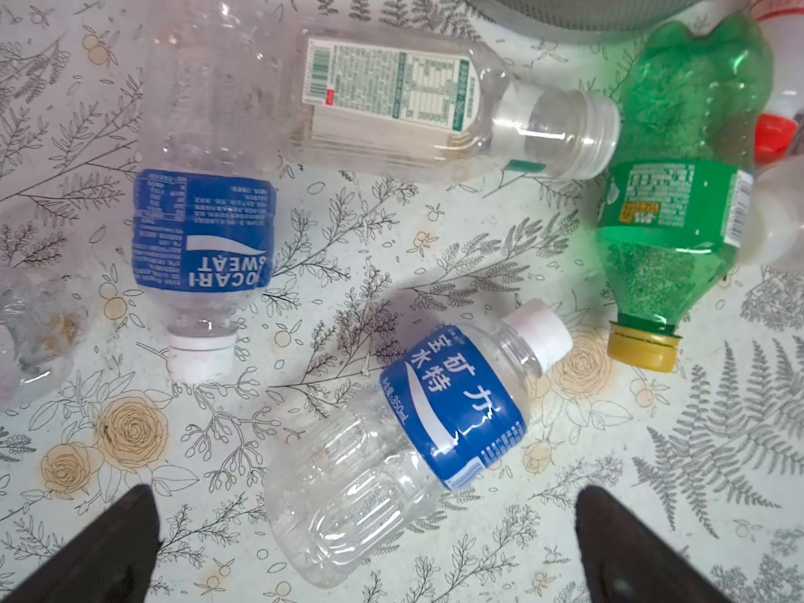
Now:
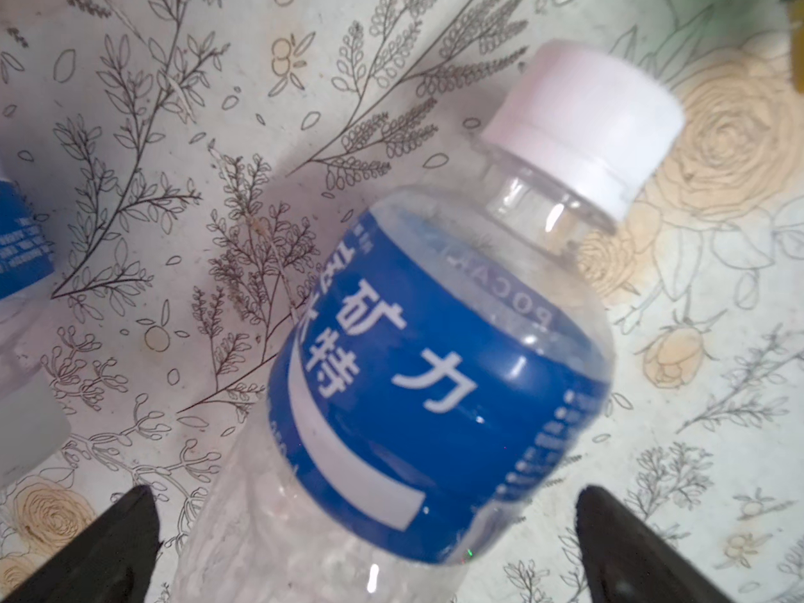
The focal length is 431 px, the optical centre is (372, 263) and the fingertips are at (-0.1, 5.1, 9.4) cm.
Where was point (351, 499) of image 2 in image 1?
[429, 434]
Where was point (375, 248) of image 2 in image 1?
[465, 343]
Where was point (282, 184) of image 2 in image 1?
[393, 292]
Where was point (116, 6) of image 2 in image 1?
[356, 179]
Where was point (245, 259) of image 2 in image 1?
[356, 319]
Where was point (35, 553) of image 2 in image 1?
[97, 449]
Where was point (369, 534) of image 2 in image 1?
[426, 455]
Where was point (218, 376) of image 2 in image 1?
[306, 375]
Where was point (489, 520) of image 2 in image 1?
[472, 467]
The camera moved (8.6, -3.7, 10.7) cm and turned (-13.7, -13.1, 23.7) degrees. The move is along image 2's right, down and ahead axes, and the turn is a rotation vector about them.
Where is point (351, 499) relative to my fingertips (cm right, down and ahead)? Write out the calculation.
Same point in image 1: (429, 434)
Lens distortion: small
Corrected for the turn = (429, 434) rotated by (13.7, 13.1, -23.7) degrees = (571, 276)
Disparity in y = 276 - 499 = -223 px
Pixels from centre = 276 - 263 = 13 px
Depth = (focal length * move down - pixels from centre * move ahead) / disparity = (431 * (-3.7) - 13 * 10.7) / (-223) = (-1594.7 - 139.1) / (-223) = -1733.8 / (-223) = 7.8 cm
Right of the camera ≈ -0.4 cm
Down from the camera ≈ 4.0 cm
From the fingertips = (right, down, depth) - fingertips = (-0.4, 4.0, 7.8) - (-0.1, 5.1, 9.4) = (-0.3, -1.1, -1.6) cm
If I closed now, would that point be between the fingertips? maybe
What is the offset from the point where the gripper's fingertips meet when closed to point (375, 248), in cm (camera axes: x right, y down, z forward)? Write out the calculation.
Same point in image 1: (465, 343)
Lens distortion: small
Corrected for the turn = (465, 343) rotated by (13.7, 13.1, -23.7) degrees = (578, 175)
Disparity in x = 578 - 375 = 203 px
Pixels from centre = 578 - 372 = 206 px
Depth = (focal length * move right - pixels from centre * move ahead) / disparity = (431 * 8.6 - 206 * 10.7) / 203 = (3706.6 - 2204.2) / 203 = 1502.4 / 203 = 7.4 cm
Right of the camera = (x - centre x) * depth / focal length = (375 - 372) * 7.4 / 431 = 0.1 cm
Down from the camera = (y - centre y) * depth / focal length = (248 - 263) * 7.4 / 431 = -0.3 cm
From the fingertips = (right, down, depth) - fingertips = (0.1, -0.3, 7.4) - (-0.1, 5.1, 9.4) = (0.2, -5.4, -2.0) cm
If I closed now, would that point be between the fingertips? no
